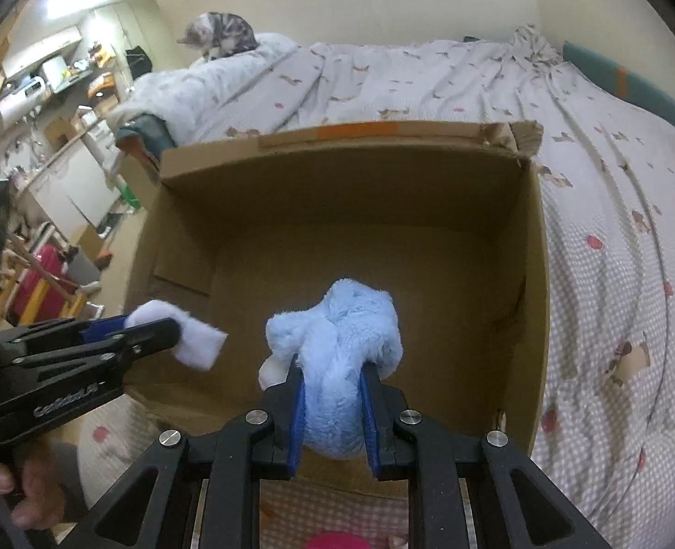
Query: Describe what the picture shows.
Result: A black gripper holds a fluffy light blue item over an open cardboard box, while another gripper at the left holds something white and a grey cat sits in the background.
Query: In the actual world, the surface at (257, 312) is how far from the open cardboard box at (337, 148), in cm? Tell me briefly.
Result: roughly 16.8 cm
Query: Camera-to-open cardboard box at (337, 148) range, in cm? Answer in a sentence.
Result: The open cardboard box at (337, 148) sits about 15.8 cm away.
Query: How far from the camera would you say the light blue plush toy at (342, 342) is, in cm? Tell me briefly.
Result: Close to 11.1 cm.
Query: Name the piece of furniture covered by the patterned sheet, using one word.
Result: Bed
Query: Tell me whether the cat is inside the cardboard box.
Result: No, the cat is not inside the cardboard box.
